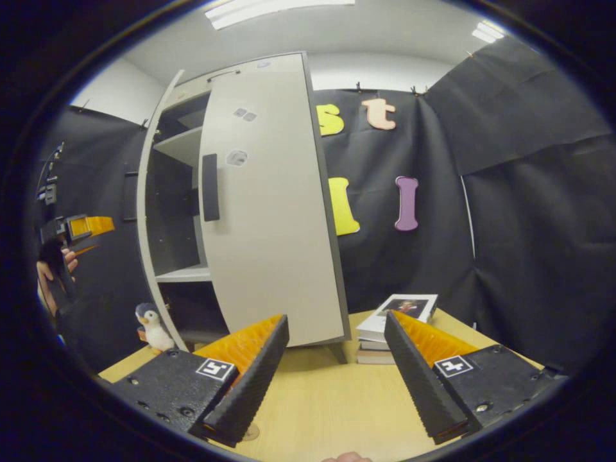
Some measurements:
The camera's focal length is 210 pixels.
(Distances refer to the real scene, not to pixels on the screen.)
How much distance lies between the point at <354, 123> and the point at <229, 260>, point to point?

Around 95.0 centimetres.

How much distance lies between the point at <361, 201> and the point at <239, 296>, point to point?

Around 68.1 centimetres.

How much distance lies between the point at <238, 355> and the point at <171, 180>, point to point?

Around 69.4 centimetres.

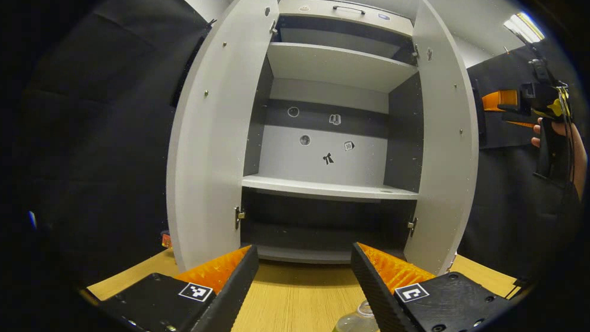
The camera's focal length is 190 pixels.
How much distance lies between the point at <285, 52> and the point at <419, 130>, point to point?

Around 47.7 centimetres.

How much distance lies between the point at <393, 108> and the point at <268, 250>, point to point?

Around 67.9 centimetres.

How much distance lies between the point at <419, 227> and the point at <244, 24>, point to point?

Around 62.6 centimetres.

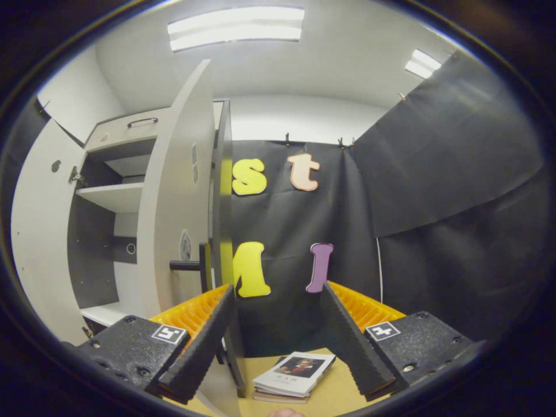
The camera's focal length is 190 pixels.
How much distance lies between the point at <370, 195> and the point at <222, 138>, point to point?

Around 84.9 centimetres.

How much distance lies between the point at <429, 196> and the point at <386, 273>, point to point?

Around 46.8 centimetres.

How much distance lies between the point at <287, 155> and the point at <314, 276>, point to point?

Around 78.0 centimetres.

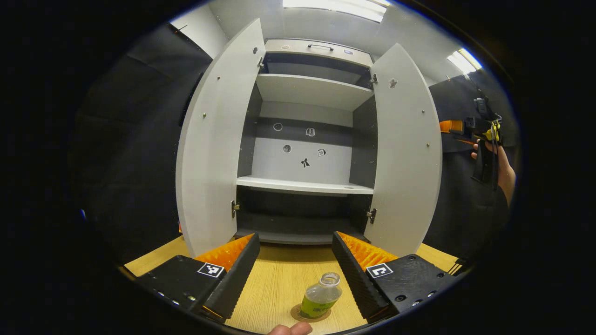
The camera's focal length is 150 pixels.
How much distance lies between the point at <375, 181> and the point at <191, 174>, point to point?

Around 50.4 centimetres.

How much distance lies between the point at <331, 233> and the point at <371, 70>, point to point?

Around 76.9 centimetres.

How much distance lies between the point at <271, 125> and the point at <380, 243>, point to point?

Around 69.4 centimetres.

